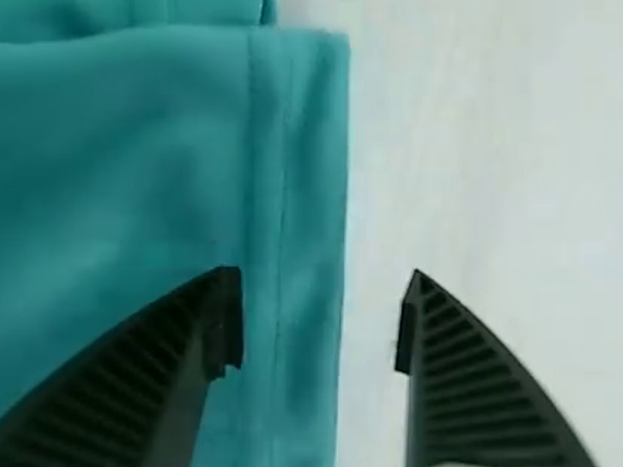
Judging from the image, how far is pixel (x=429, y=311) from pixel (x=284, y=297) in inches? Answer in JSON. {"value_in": 1.3}
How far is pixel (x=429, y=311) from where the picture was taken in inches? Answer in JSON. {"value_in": 4.7}
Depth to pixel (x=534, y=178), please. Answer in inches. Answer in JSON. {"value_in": 6.1}
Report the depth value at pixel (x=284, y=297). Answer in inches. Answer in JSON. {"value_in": 5.5}
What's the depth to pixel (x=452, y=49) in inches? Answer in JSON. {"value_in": 5.7}
